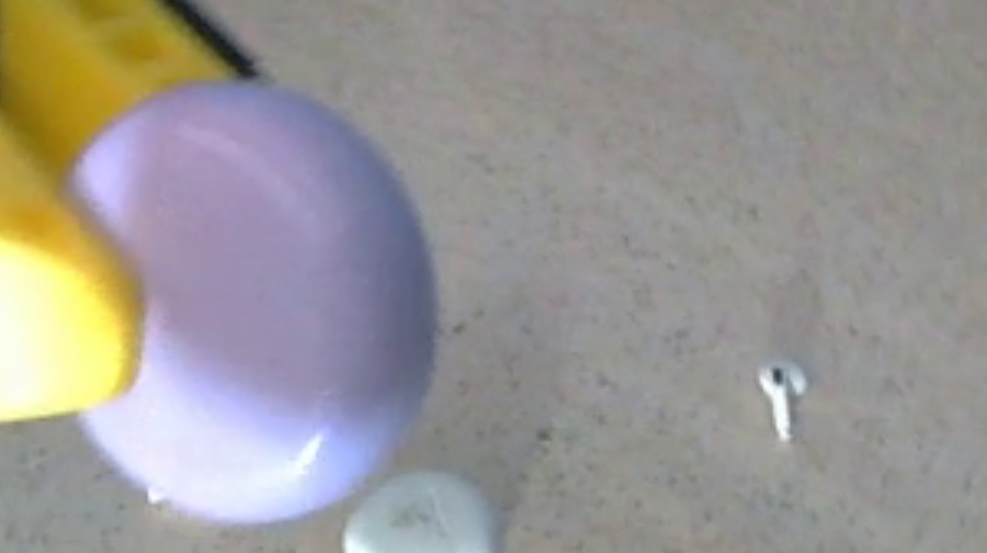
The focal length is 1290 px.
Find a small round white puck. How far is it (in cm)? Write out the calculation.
Position in the image: (416, 538)
Edge pixels: (343, 543), (495, 543)
Apparent size = 495 − 343 = 152 px
Physical size ≈ 4.7 cm
Distance from the camera = focal length × physical size / apparent size = 1290 × 4.7 / 152 = 39.9 cm
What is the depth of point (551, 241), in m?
0.544
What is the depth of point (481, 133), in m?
0.613
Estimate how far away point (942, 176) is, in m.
0.553
